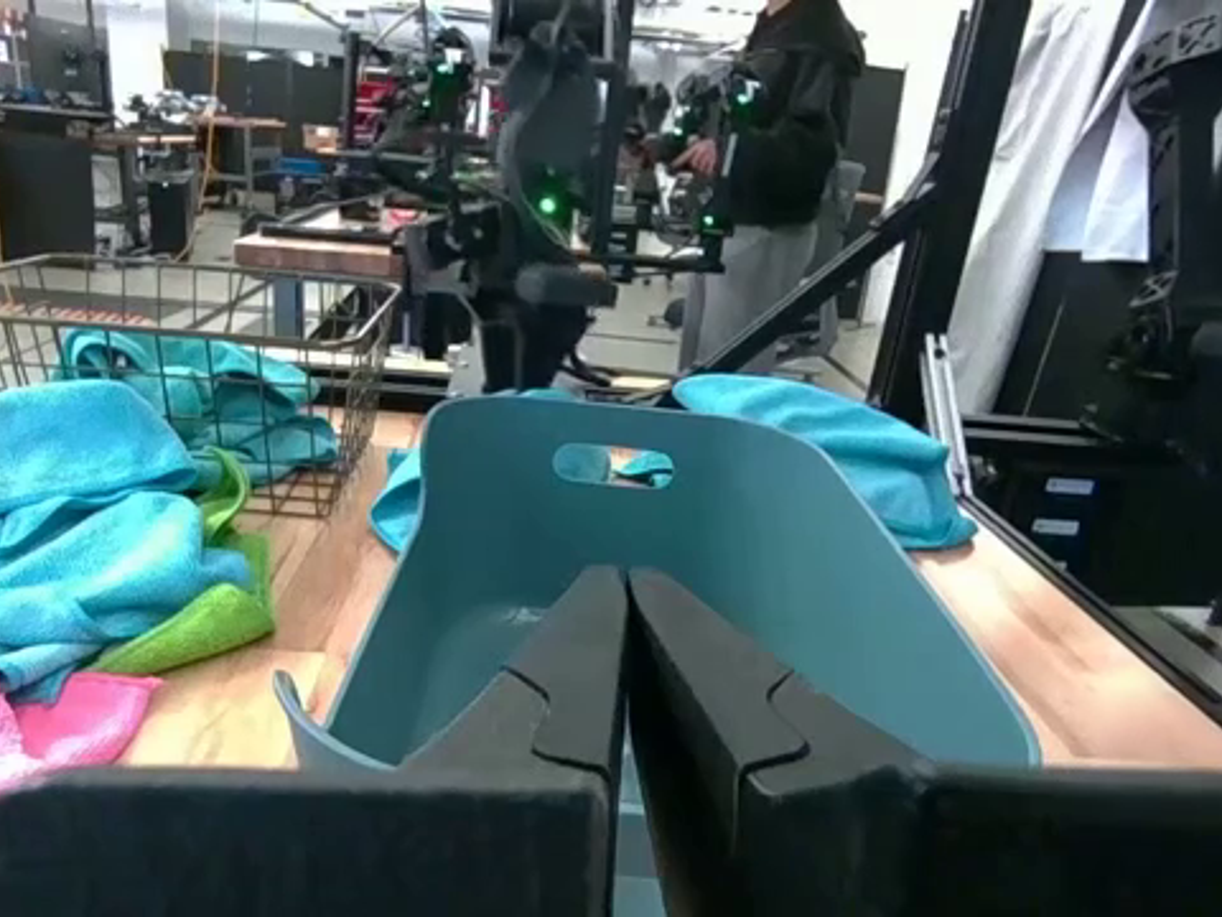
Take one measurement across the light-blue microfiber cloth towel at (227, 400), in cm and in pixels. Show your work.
True size ≈ 17.0 cm
Endpoints: (92, 329), (335, 457)
Size in the image = √((335 − 92)² + (457 − 329)²) = 275 px
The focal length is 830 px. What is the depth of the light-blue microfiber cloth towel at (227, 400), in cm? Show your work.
Depth = focal length × true size ÷ size in the image = 830 × 17.0 ÷ 275 = 51.3 cm
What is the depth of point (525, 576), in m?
0.448
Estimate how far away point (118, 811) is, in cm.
3.4
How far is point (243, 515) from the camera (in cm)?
54.2
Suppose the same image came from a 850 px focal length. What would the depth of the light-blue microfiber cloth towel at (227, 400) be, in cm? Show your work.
Depth = focal length × true size ÷ size in the image = 850 × 17.0 ÷ 275 = 52.5 cm
